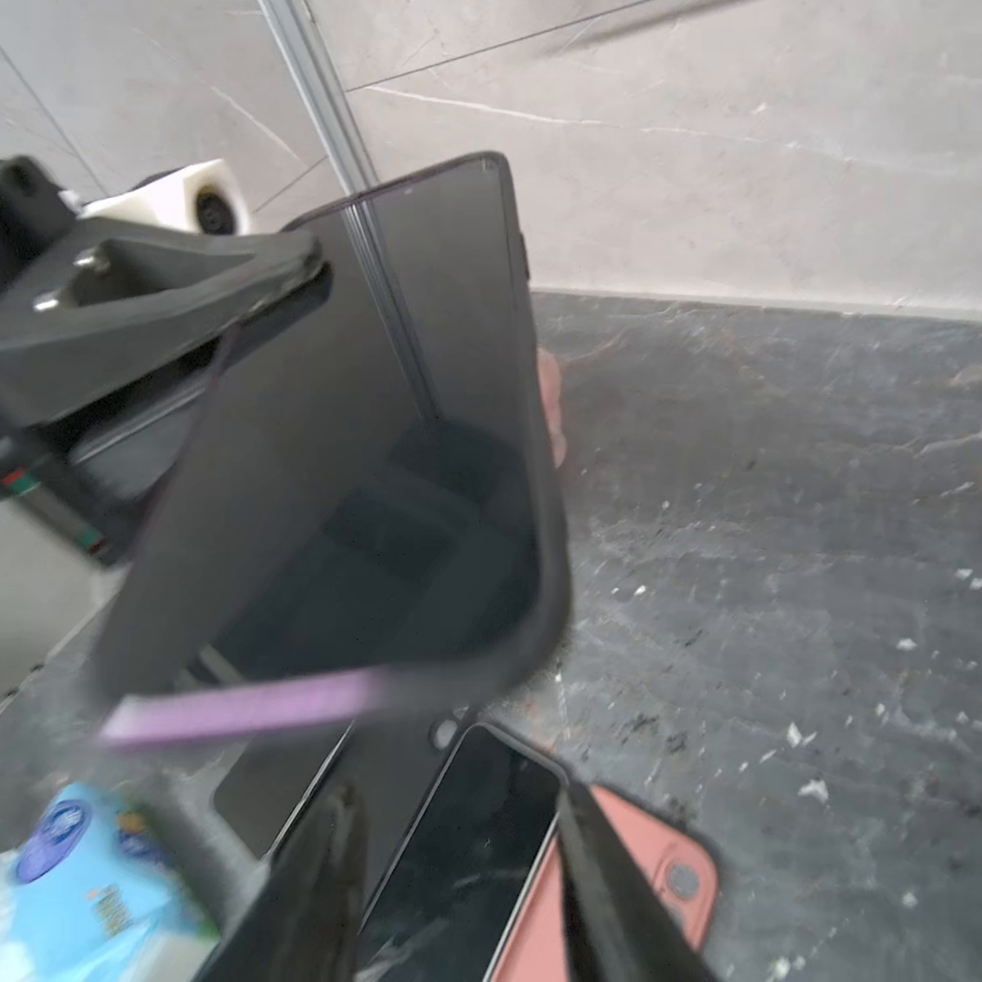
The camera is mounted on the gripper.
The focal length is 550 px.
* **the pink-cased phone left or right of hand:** right
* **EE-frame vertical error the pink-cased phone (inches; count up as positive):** -7.1
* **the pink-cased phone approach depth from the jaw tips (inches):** 3.9
